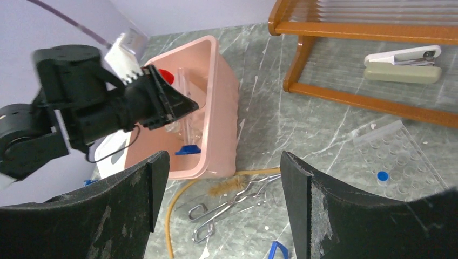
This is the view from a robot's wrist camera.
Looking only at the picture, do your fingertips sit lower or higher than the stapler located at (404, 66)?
lower
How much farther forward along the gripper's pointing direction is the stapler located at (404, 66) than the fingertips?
approximately 9.5 inches
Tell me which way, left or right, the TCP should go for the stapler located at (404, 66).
right
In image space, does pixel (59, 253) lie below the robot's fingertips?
yes
